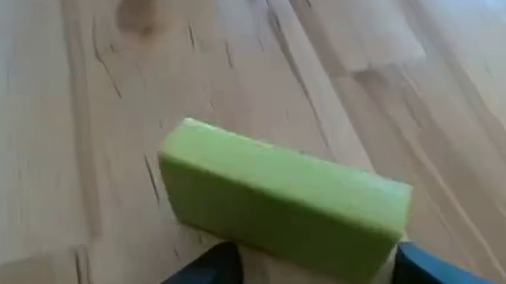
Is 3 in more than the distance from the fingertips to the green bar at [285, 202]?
Yes.
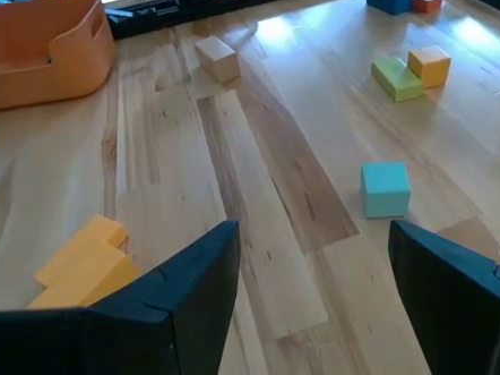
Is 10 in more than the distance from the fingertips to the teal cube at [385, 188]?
Yes.
